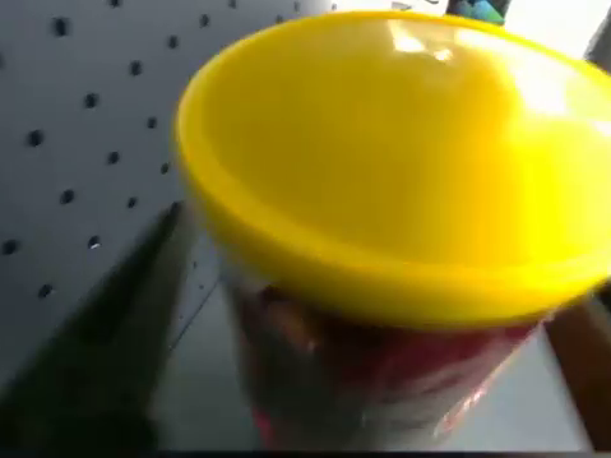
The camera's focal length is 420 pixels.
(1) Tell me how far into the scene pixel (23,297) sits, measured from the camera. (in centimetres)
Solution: I'd estimate 16.1cm.
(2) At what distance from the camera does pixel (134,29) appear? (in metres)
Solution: 0.179m.
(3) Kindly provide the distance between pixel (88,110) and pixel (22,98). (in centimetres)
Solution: Close to 2.7cm.
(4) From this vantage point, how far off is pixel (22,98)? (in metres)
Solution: About 0.142m from the camera.
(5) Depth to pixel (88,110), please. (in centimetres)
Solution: Roughly 16.7cm.
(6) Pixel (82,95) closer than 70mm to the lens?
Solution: no
